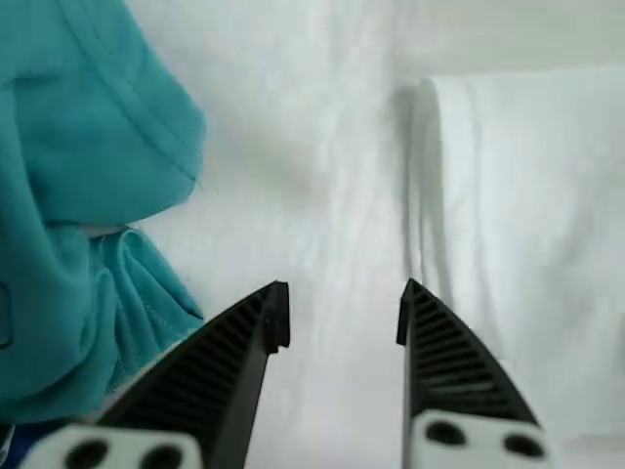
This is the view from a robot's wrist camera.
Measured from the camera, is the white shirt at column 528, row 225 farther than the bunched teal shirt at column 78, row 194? yes
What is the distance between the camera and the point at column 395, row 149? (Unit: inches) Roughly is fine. 6 inches.
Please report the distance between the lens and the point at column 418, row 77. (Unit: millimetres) 149 millimetres.
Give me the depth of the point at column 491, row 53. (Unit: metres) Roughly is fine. That's 0.15 metres.
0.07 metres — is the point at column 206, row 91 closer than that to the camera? no
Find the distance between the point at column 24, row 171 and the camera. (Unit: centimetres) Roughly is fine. Roughly 12 centimetres from the viewpoint.
